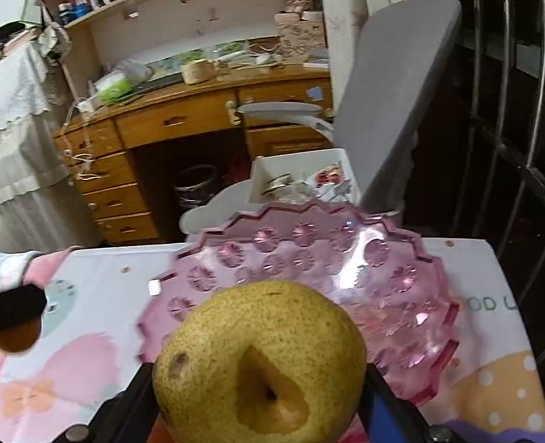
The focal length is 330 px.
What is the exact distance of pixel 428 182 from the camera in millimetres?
791

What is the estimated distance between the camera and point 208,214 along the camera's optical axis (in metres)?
0.46

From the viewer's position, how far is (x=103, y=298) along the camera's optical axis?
0.40 meters

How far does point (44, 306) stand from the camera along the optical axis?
0.13m

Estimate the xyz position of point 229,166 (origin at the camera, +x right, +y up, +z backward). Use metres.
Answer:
(-0.207, 0.272, -1.571)

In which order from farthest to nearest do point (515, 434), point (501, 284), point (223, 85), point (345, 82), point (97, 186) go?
point (97, 186) → point (223, 85) → point (345, 82) → point (501, 284) → point (515, 434)

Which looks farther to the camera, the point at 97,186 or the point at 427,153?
the point at 97,186

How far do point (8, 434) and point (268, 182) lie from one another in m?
0.81

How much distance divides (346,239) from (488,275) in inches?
7.34

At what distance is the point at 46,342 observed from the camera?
0.34 m

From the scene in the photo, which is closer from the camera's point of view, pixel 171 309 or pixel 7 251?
pixel 171 309

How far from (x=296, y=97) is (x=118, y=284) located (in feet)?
2.79

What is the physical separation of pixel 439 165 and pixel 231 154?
106.2cm

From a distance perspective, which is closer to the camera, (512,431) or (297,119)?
(512,431)

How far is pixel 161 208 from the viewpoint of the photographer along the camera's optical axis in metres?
1.47

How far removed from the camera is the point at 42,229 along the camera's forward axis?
1343mm

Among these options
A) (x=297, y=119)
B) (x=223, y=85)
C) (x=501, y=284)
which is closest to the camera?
(x=501, y=284)

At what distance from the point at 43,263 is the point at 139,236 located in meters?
0.77

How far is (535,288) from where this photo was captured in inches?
15.60

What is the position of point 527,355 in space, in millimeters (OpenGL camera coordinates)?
(266, -121, -238)

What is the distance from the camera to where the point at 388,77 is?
1.653 feet

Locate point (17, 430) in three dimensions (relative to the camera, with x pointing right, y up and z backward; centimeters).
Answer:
(-30.4, -23.0, -23.5)

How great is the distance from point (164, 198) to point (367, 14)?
46.81 inches
